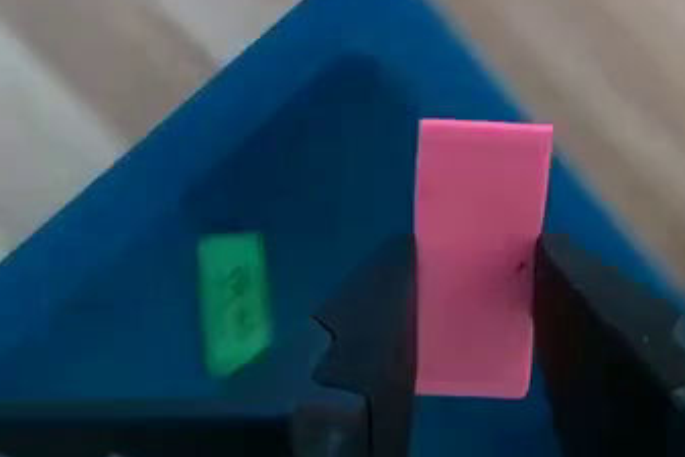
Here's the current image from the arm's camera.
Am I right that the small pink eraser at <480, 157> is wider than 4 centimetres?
No
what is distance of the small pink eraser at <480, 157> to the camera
Around 9.5 centimetres
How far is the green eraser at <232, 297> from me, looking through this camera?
Around 22.7 centimetres
